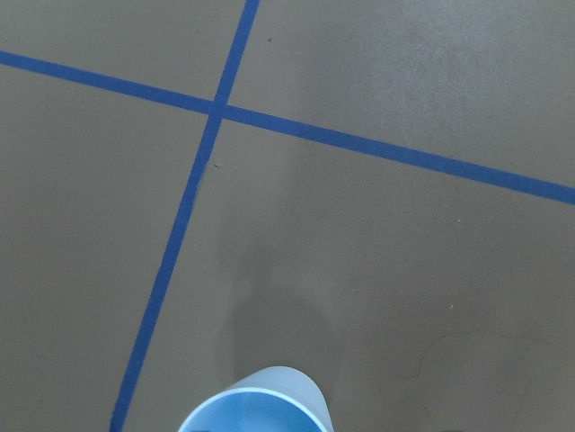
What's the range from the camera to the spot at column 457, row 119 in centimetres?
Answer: The depth of the spot at column 457, row 119 is 26.5 cm.
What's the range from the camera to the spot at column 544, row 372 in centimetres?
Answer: The depth of the spot at column 544, row 372 is 24.3 cm.
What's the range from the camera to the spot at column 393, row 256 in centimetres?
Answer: The depth of the spot at column 393, row 256 is 26.1 cm.
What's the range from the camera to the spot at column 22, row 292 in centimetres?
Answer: The depth of the spot at column 22, row 292 is 29.0 cm.
